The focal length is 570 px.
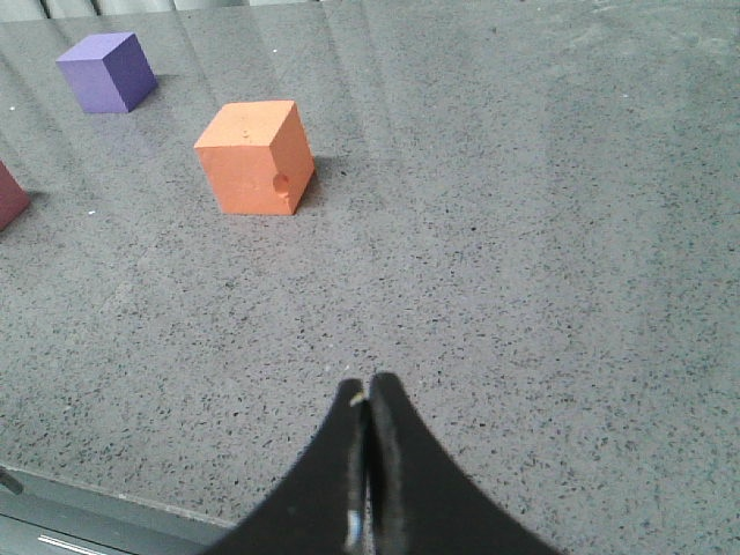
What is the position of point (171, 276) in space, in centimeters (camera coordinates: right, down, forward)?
(-13.7, 0.9, 40.3)

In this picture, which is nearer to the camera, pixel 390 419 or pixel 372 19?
pixel 390 419

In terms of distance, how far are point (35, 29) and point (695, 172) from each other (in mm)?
911

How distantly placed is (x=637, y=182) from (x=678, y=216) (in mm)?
41

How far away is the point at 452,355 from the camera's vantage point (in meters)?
0.314

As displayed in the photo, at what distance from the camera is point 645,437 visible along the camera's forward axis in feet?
0.865

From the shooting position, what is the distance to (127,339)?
0.367 meters

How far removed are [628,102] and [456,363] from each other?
284 mm

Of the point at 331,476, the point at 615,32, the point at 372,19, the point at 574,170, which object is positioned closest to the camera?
the point at 331,476

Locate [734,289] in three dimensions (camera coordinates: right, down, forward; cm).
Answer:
(20.0, 1.4, 31.3)

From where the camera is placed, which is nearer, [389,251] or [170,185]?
[389,251]

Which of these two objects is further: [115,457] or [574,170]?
[574,170]

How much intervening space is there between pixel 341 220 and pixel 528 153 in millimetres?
151

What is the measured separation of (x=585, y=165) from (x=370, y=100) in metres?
0.214

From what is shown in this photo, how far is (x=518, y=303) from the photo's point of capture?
0.332 meters

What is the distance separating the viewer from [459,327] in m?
0.326

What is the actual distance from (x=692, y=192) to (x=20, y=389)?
1.448 ft

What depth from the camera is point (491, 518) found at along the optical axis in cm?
6.6

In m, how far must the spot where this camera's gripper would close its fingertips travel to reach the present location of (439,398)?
0.187

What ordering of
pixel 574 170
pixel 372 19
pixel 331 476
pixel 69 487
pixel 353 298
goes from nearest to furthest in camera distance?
pixel 331 476 → pixel 69 487 → pixel 353 298 → pixel 574 170 → pixel 372 19

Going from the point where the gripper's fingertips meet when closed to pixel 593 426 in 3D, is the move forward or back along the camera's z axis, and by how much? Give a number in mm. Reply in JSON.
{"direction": "forward", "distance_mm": 156}

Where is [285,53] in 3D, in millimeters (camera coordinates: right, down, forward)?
(-91, -236, 642)

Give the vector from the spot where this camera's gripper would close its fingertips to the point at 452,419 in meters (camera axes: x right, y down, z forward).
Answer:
(0.040, 0.046, 0.170)

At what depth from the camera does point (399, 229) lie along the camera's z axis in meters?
0.397

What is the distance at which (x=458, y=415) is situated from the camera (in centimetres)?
28.8

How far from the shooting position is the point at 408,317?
33.9 centimetres

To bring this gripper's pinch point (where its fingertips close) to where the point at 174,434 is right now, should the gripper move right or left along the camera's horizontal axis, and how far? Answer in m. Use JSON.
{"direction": "left", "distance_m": 0.107}
